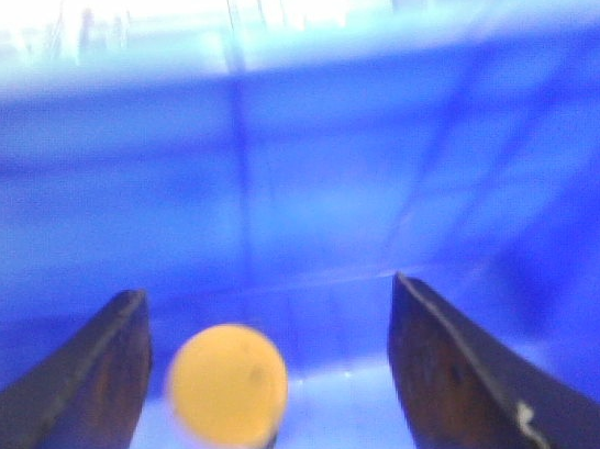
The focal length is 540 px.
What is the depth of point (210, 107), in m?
0.154
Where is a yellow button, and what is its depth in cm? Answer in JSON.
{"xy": [229, 378], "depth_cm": 18.4}
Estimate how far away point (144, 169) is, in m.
0.173
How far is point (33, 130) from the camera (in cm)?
15.1
